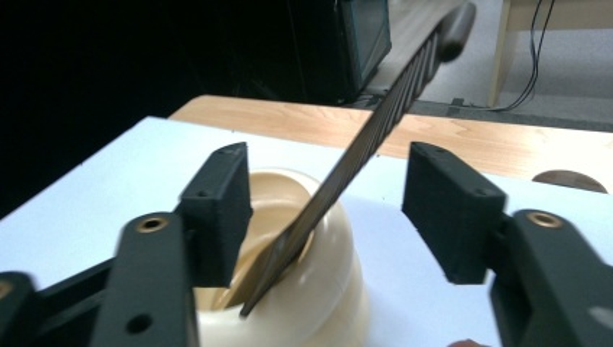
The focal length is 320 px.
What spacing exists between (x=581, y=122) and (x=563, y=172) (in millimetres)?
1305

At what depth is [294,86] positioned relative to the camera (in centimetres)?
144.7

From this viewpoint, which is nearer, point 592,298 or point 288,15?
point 592,298

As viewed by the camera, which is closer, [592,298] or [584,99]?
[592,298]

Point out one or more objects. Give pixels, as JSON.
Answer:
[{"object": "dark comb", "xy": [376, 130]}]

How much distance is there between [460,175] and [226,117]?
0.44 m

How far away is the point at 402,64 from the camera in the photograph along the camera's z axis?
195.1cm

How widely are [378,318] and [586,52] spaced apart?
2031mm

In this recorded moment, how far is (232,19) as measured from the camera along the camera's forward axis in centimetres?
132.3

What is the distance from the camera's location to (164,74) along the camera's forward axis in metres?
1.21

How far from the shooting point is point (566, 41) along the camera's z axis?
1.67 metres

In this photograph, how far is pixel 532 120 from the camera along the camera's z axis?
4.265 feet

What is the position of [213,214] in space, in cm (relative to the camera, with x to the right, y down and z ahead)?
(-2.3, 1.0, 7.7)

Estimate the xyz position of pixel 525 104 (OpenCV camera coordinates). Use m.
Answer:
(0.972, -0.303, 1.382)

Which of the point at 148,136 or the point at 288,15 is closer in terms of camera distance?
the point at 148,136

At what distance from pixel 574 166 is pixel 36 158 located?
1.25m

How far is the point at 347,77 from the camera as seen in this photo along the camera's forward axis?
59.35 inches

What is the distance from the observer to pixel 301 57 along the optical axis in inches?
53.24
